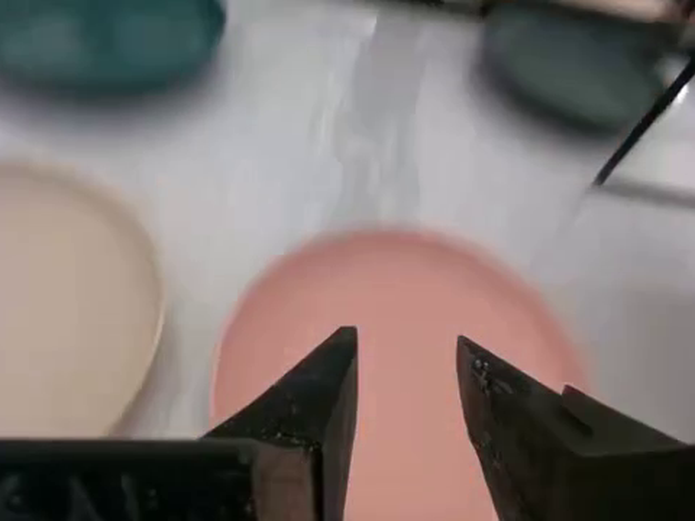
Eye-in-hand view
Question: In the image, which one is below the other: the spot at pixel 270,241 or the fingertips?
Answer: The fingertips appear below the spot at pixel 270,241 in the image.

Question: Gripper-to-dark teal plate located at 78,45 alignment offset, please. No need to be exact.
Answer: About 0.23 metres left and 0.09 metres up.

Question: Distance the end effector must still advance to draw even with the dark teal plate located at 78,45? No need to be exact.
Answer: It's 0.30 metres.

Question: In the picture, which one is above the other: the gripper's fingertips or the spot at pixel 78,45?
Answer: In the picture, the spot at pixel 78,45 is above the gripper's fingertips.

